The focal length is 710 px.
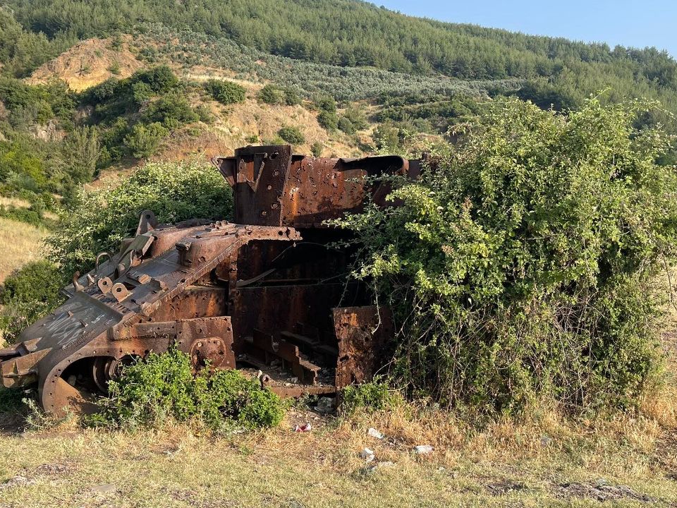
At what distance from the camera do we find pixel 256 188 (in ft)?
28.6

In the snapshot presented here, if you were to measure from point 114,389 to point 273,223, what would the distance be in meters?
3.00

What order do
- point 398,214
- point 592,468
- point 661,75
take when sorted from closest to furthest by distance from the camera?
1. point 592,468
2. point 398,214
3. point 661,75

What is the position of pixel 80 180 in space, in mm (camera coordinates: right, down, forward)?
(-12845, -3639, 35017)

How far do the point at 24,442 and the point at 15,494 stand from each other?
5.08 ft

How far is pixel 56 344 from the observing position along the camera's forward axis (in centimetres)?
676

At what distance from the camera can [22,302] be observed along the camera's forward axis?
1957cm

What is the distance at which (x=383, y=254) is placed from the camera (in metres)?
7.25

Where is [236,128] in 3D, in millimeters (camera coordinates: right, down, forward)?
(-5830, -7197, 40519)

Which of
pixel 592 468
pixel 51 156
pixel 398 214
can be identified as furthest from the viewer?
pixel 51 156

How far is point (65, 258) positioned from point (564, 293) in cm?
833

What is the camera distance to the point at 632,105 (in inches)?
309

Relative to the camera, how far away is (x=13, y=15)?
7038 centimetres

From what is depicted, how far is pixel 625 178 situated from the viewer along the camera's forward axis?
24.7ft

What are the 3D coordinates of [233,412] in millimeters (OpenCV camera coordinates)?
(-1000, 1510, 6759)

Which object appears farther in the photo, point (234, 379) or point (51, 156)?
point (51, 156)

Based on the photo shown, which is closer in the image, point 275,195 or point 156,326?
point 156,326

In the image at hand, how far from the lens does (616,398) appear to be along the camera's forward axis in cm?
752

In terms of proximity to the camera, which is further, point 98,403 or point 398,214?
point 398,214

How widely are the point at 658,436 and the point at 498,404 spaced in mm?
1517

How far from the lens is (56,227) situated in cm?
1376

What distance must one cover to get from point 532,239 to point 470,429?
1.93 meters

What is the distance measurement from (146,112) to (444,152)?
35.6m
